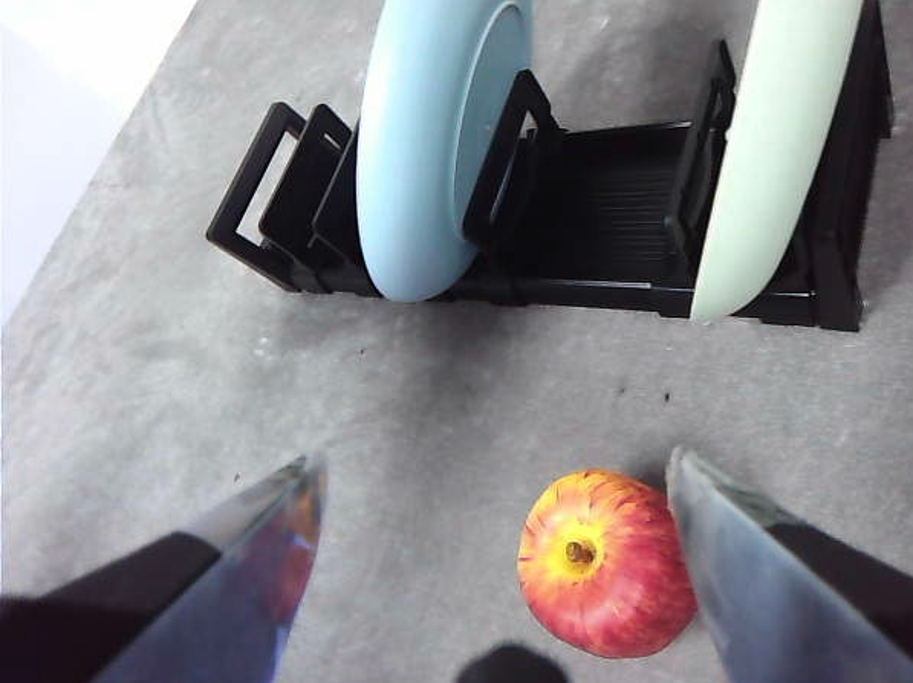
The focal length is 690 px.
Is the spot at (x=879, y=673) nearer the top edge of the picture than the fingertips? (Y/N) N
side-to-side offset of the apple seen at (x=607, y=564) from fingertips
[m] right 0.039 meters
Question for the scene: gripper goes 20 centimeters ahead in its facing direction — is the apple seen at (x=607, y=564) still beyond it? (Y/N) N
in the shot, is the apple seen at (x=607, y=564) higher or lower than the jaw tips lower
